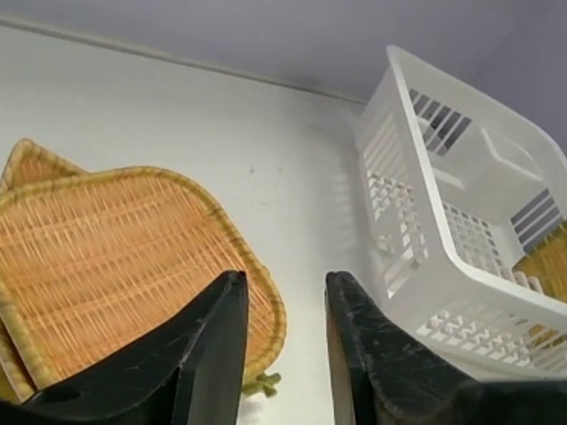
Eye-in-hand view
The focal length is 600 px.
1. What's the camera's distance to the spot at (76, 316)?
39.3 cm.
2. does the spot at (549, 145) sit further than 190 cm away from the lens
No.
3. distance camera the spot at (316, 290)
62.0 cm.
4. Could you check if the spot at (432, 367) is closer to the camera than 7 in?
Yes.
